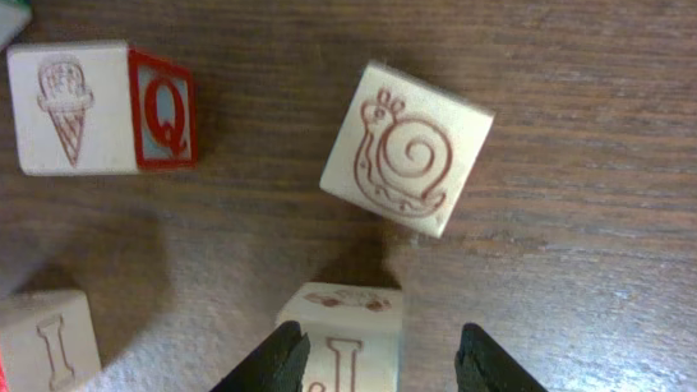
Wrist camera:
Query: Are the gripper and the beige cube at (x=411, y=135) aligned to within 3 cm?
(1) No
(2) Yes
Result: 1
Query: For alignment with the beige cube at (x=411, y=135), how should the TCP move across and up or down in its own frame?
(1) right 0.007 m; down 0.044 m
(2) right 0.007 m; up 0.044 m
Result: 2
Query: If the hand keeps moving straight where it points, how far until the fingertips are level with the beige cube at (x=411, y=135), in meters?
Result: 0.017 m
